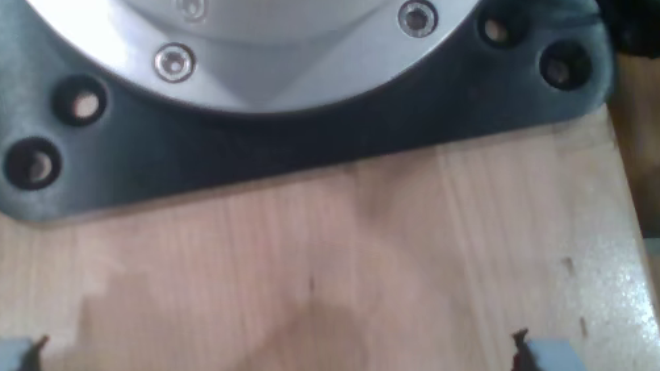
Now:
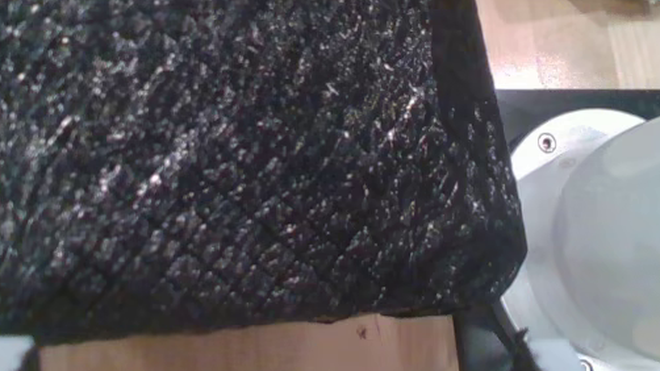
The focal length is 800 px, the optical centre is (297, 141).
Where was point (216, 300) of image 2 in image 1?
out of view
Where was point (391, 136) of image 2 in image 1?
out of view
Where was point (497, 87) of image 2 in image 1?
out of view
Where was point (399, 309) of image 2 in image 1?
out of view
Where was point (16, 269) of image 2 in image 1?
out of view
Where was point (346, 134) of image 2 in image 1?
out of view
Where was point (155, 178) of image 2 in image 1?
out of view
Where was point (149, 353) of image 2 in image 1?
out of view
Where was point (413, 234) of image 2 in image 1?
out of view
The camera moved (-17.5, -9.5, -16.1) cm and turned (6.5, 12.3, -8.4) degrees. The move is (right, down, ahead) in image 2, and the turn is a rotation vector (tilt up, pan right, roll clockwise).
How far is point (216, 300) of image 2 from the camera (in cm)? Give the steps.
Same point in image 1: out of view, so can't triangulate
Depth ≈ 20.8 cm
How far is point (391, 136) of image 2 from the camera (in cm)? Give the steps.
Same point in image 1: out of view, so can't triangulate
Depth ≈ 22.9 cm
